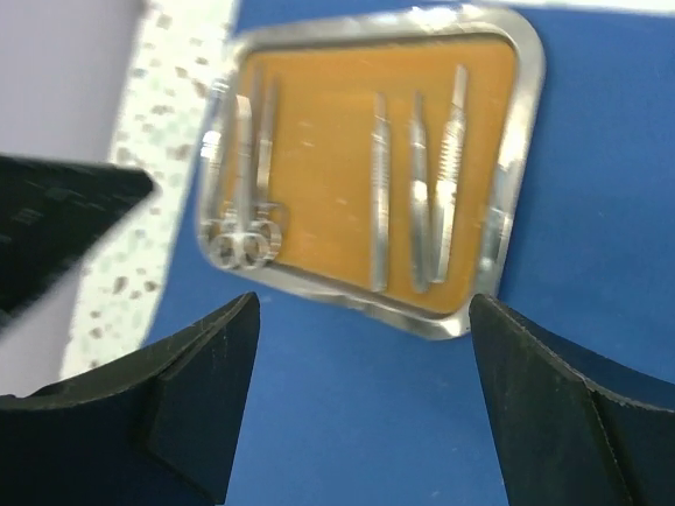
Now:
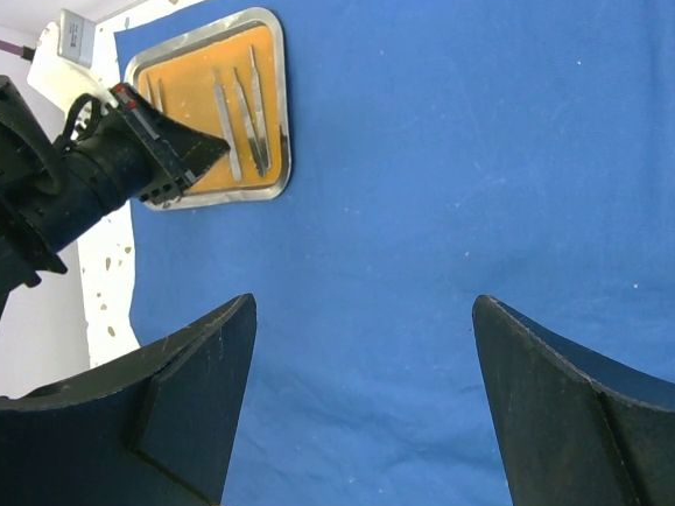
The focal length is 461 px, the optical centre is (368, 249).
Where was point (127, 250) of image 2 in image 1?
[150, 285]
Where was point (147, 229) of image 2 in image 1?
[190, 275]
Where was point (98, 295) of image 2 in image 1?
[93, 315]
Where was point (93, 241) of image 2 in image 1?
[111, 244]
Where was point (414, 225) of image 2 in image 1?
out of view
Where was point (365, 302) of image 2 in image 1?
out of view
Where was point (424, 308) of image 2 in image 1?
out of view
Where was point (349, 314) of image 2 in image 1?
out of view
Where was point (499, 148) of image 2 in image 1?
out of view
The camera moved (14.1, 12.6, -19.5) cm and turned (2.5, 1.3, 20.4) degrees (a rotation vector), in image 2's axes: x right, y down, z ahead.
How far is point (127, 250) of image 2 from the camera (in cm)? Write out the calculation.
Match in image 1: (150, 285)
Lens distortion: small
With the camera's turn undone = (150, 285) rotated by (-2.5, -1.3, -20.4) degrees = (166, 383)
Shift in y = 383 - 250 = 133 px
Pixels from centre = 383 - 249 = 134 px
Depth = (focal length * move down - pixels from centre * move ahead) / shift = (461 * 12.6 - 134 * (-19.5)) / 133 = (5808.6 - (-2613)) / 133 = 8421.6 / 133 = 63.3 cm
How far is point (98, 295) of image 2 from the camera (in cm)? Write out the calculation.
Match in image 1: (93, 315)
Lens distortion: small
With the camera's turn undone = (93, 315) rotated by (-2.5, -1.3, -20.4) degrees = (121, 433)
Shift in y = 433 - 295 = 138 px
Pixels from centre = 433 - 249 = 184 px
Depth = (focal length * move down - pixels from centre * move ahead) / shift = (461 * 12.6 - 184 * (-19.5)) / 138 = (5808.6 - (-3588)) / 138 = 9396.6 / 138 = 68.1 cm
